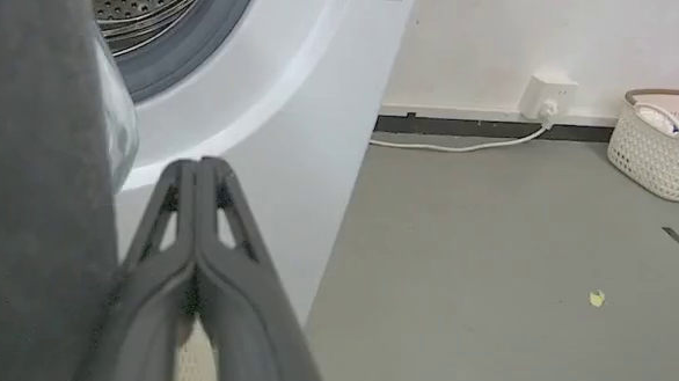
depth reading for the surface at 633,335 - 0.935 m
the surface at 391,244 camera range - 0.959 m
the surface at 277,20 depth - 0.479 m
